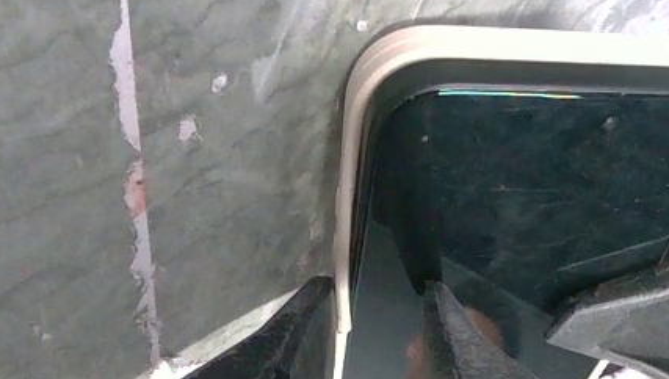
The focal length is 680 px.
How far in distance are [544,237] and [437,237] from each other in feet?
0.08

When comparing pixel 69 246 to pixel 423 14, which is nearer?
pixel 69 246

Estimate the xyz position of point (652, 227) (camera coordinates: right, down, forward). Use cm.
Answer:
(7.1, 0.8, 14.3)

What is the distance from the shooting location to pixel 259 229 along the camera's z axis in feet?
0.44

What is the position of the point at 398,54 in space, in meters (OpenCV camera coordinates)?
(0.012, -0.024, 0.119)

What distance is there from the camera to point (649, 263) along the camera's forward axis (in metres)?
0.15

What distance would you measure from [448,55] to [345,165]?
0.03 m

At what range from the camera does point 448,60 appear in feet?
0.38

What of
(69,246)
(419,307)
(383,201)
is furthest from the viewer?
(419,307)

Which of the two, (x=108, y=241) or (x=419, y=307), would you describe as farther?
(x=419, y=307)

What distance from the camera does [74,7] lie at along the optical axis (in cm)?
8.7

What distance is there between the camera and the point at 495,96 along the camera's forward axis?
0.11 m

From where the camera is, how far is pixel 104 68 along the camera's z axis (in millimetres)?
94

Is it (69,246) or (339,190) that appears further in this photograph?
(339,190)

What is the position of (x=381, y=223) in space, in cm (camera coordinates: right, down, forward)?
(1.0, 0.7, 13.3)

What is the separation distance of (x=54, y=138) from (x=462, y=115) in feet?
0.21

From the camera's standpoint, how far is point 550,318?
161mm

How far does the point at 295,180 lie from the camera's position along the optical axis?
133 mm

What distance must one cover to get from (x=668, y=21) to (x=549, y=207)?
0.12 metres

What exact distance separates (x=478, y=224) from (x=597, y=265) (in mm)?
35

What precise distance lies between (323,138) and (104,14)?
0.05 meters

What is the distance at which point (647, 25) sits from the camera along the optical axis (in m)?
0.20

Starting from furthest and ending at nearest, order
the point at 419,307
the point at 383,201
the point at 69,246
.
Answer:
the point at 419,307 > the point at 383,201 > the point at 69,246
